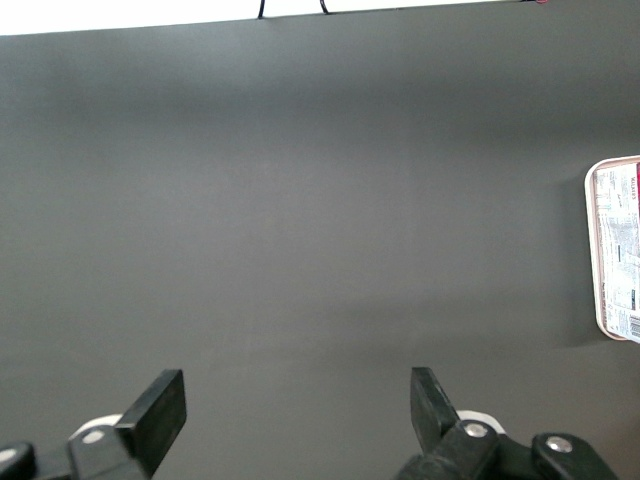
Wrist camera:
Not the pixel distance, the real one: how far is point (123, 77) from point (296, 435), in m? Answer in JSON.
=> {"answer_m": 0.597}
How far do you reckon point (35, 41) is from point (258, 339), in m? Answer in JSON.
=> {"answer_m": 0.544}
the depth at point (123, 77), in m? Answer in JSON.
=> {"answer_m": 0.565}
